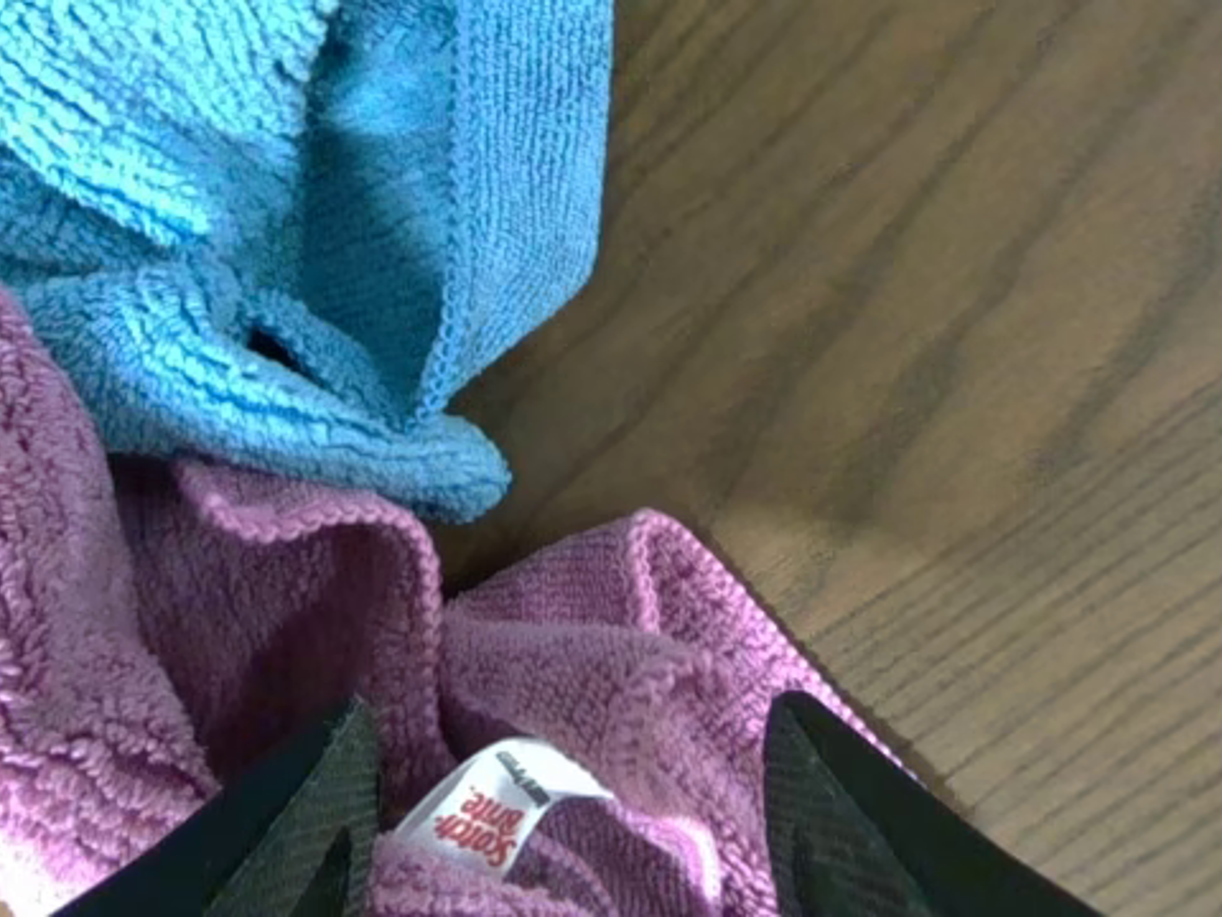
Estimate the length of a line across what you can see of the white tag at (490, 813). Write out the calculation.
True size ≈ 2.2 cm
Edge pixels: (437, 852), (567, 759)
Size in the image = √((567 - 437)² + (852 - 759)²) = 160 px
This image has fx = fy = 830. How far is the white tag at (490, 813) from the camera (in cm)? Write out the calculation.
Depth = focal length × true size / size in the image = 830 × 2.2 / 160 = 11.4 cm
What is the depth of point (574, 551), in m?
0.148
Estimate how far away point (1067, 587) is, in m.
0.136
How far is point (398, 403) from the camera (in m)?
0.137
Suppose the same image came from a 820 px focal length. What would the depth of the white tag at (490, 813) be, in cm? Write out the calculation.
Depth = focal length × true size / size in the image = 820 × 2.2 / 160 = 11.3 cm
